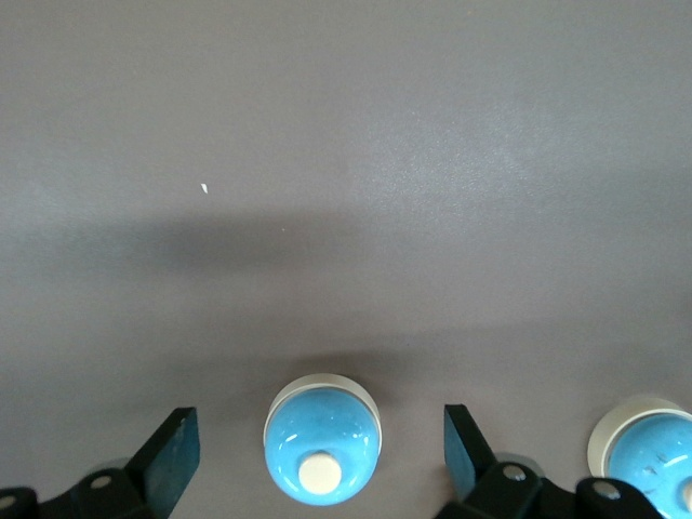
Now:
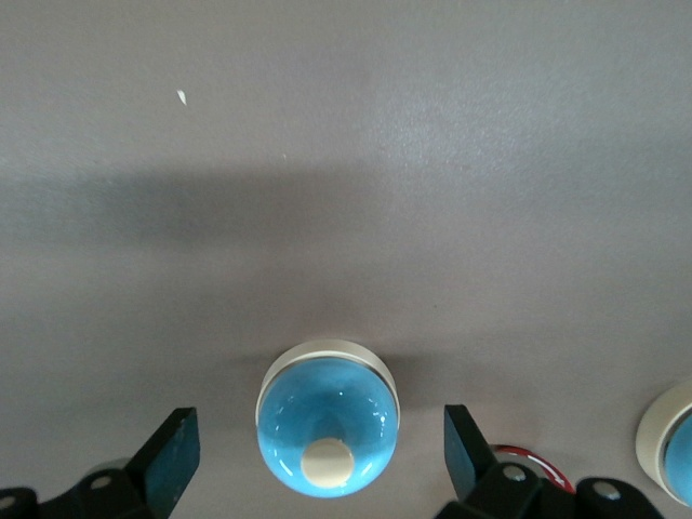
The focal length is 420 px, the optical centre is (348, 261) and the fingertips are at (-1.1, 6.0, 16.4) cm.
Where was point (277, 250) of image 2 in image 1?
[276, 283]
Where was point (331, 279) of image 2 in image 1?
[325, 311]
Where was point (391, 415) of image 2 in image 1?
[373, 437]
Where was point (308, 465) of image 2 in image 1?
[305, 476]
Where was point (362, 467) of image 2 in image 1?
[350, 479]
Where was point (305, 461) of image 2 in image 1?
[302, 472]
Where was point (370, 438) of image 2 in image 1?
[355, 454]
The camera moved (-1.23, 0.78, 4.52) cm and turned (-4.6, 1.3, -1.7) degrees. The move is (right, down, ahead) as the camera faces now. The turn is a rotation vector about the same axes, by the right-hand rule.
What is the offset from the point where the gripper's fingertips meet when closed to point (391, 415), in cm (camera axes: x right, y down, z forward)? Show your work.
In image 1: (373, 437)
Lens distortion: small
Without the rotation = (373, 437) rotated by (4.6, -1.3, 1.7) degrees = (358, 399)
Parallax in x = 358 - 391 = -33 px
Pixels from centre = 358 - 348 = 10 px
Depth = (focal length * move right - pixels from centre * move ahead) / parallax = (420 * (-1.23) - 10 * 4.52) / (-33) = (-516.6 - 45.2) / (-33) = -561.8 / (-33) = 17.0 cm
Right of the camera = (x - centre x) * depth / focal length = (391 - 348) * 17.0 / 420 = 1.7 cm
Down from the camera = (y - centre y) * depth / focal length = (415 - 261) * 17.0 / 420 = 6.2 cm
From the fingertips = (right, down, depth) - fingertips = (1.7, 6.2, 17.0) - (-1.1, 6.0, 16.4) = (2.8, 0.2, 0.6) cm
Between the fingers? maybe
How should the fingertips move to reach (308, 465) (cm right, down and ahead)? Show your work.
In image 1: (305, 476)
Lens distortion: small
Without the rotation = (305, 476) rotated by (4.6, -1.3, 1.7) degrees = (291, 434)
Parallax in y = 434 - 465 = -31 px
Pixels from centre = 434 - 261 = 173 px
Depth = (focal length * move down - pixels from centre * move ahead) / parallax = (420 * 0.78 - 173 * 4.52) / (-31) = (327.6 - 781.96) / (-31) = -454.36 / (-31) = 14.7 cm
Right of the camera = (x - centre x) * depth / focal length = (308 - 348) * 14.7 / 420 = -1.4 cm
Down from the camera = (y - centre y) * depth / focal length = (465 - 261) * 14.7 / 420 = 7.1 cm
From the fingertips = (right, down, depth) - fingertips = (-1.4, 7.1, 14.7) - (-1.1, 6.0, 16.4) = (-0.3, 1.1, -1.7) cm
Between the fingers? yes
